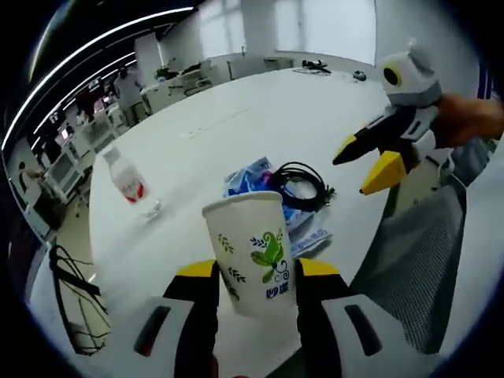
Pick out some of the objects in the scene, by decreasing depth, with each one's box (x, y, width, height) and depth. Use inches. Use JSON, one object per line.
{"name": "green potted plant", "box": [154, 65, 24, 16], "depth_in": 100.7}
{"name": "coiled black cable", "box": [267, 161, 68, 51], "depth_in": 14.2}
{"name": "clear plastic bottle", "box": [103, 146, 58, 73], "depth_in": 8.8}

